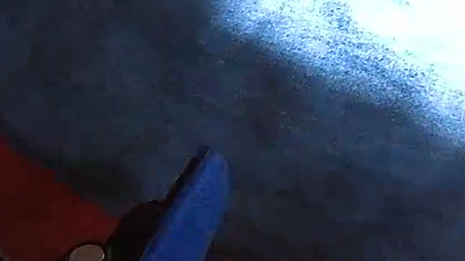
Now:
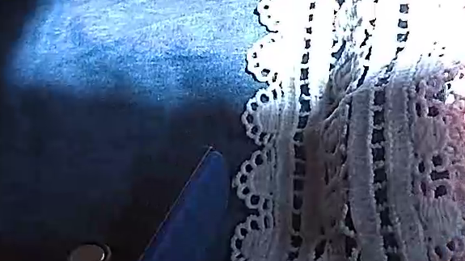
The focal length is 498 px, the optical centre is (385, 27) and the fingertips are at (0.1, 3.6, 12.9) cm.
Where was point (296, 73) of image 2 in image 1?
out of view
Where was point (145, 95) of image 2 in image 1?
[434, 123]
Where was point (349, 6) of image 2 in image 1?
out of view
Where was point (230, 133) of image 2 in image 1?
out of view
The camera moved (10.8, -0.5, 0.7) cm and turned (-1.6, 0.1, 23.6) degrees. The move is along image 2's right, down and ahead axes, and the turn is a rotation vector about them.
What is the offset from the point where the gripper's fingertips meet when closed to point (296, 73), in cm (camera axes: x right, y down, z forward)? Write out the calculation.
In image 1: out of view, so can't triangulate
Depth by eye: about 14.3 cm
Right of the camera = (x - centre x) * depth / focal length = (296 - 385) * 14.3 / 498 = -2.6 cm
Down from the camera = (y - centre y) * depth / focal length = (73 - 27) * 14.3 / 498 = 1.3 cm
Offset = (right, down, depth) - fingertips = (-2.6, 1.3, 14.3) - (0.1, 3.6, 12.9) = (-2.7, -2.3, 1.4) cm
Between the fingers? no
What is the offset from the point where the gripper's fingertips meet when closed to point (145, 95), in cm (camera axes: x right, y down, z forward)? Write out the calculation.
In image 1: (434, 123)
Lens distortion: too large to triangulate
Depth by eye: about 15.4 cm
Right of the camera: about -8.2 cm
Down from the camera: about 2.3 cm
Offset = (right, down, depth) - fingertips = (-8.2, 2.3, 15.4) - (0.1, 3.6, 12.9) = (-8.3, -1.3, 2.5) cm
Between the fingers? no
